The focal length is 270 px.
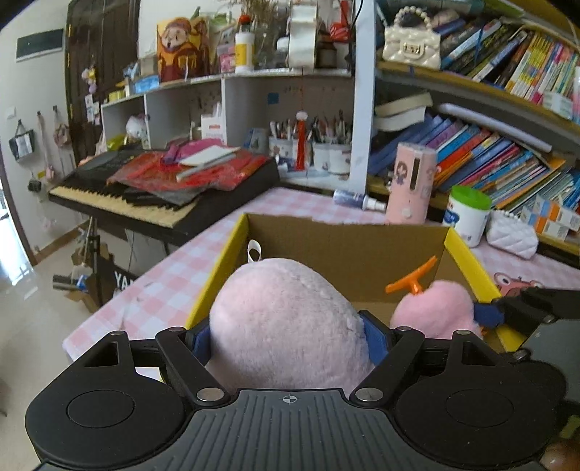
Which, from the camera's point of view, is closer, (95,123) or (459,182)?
(459,182)

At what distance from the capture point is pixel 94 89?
1243 millimetres

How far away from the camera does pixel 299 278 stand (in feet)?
0.410

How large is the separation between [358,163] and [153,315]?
0.511 m

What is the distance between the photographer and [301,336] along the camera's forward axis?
108 millimetres

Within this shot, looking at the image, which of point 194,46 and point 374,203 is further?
point 194,46

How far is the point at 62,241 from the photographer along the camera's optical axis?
5.937 ft

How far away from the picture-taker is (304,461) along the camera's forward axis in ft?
0.129

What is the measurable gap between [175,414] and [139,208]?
63.6cm

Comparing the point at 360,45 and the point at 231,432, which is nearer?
the point at 231,432

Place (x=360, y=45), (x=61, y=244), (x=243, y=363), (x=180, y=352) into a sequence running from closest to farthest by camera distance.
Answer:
(x=180, y=352), (x=243, y=363), (x=360, y=45), (x=61, y=244)

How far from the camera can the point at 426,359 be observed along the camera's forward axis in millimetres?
84

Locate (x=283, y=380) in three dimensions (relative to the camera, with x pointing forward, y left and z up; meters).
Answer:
(0.102, 0.003, -0.053)

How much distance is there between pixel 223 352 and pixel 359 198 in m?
0.535

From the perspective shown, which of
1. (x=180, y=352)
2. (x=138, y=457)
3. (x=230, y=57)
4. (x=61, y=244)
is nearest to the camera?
(x=138, y=457)

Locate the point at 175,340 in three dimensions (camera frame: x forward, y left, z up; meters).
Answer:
(0.087, 0.041, -0.032)

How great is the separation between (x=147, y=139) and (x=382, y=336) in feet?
3.971

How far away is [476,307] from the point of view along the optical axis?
0.171 m

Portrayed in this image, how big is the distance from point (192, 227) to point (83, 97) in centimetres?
196.5

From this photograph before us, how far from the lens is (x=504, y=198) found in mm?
521

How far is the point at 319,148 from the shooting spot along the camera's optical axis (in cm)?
78.6

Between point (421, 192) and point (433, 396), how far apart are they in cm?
49.6

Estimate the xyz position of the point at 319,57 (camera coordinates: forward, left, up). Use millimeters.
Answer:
(562, -72, 490)
